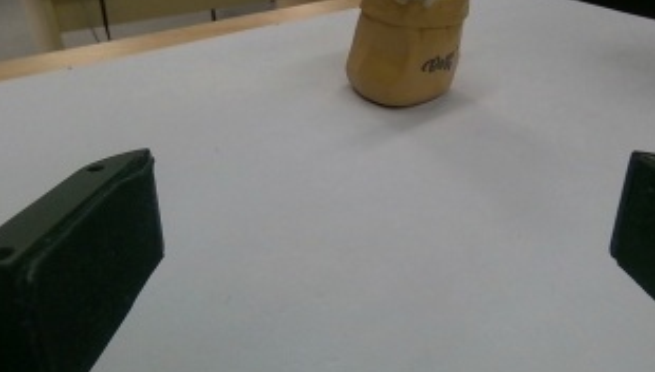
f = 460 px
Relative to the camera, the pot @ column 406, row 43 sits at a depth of 11.8in.
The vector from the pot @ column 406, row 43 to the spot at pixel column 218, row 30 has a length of 10.9in.
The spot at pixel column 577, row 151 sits 11.6in from the camera.
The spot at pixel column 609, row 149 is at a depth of 11.7in.
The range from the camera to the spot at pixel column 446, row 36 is 12.1in.
